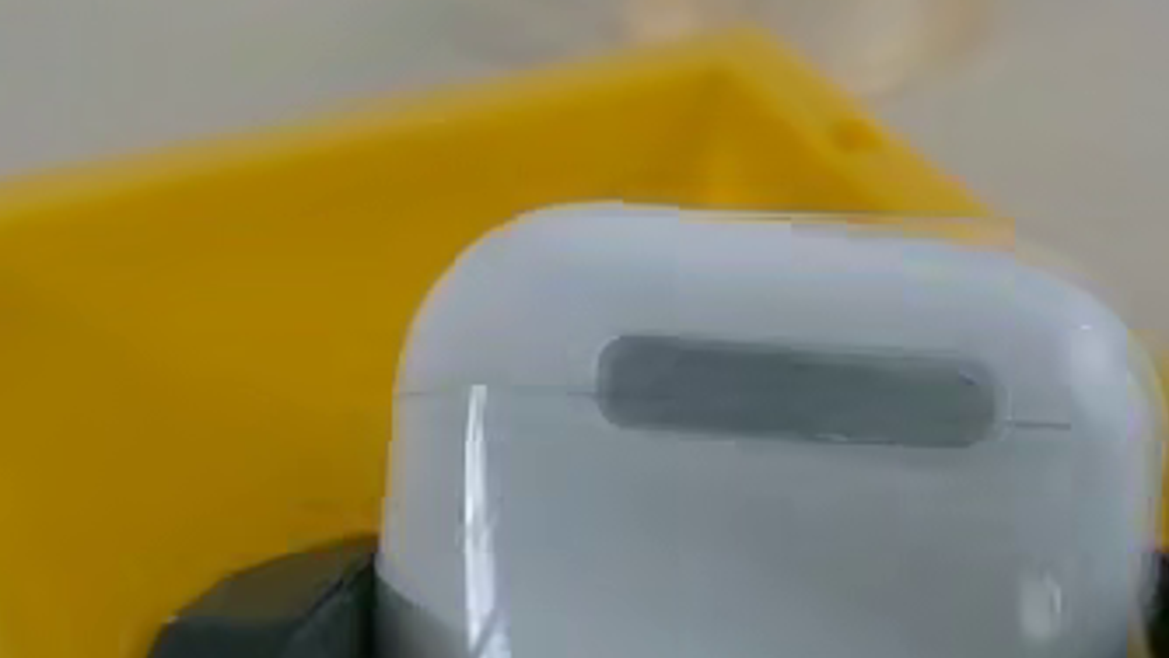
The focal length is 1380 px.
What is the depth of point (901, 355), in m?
0.090
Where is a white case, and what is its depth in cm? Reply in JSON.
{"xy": [771, 530], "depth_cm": 8.9}
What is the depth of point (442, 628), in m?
0.091
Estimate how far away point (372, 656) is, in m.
0.095
